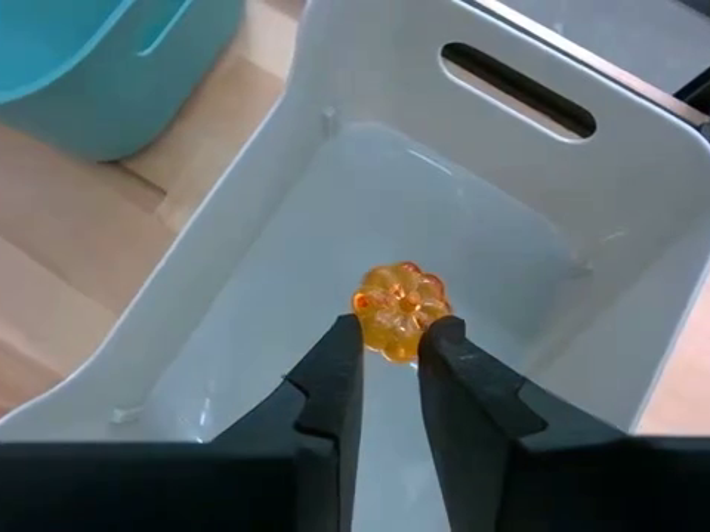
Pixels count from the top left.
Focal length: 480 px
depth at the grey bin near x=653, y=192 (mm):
154
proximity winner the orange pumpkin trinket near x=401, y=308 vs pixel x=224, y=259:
orange pumpkin trinket near x=401, y=308
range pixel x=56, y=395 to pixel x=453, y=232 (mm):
156
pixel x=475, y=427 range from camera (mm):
72
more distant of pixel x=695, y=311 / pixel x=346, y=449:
pixel x=695, y=311
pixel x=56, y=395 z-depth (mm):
134
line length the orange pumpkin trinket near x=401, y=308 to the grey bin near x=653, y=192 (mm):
103
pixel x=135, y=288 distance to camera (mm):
205
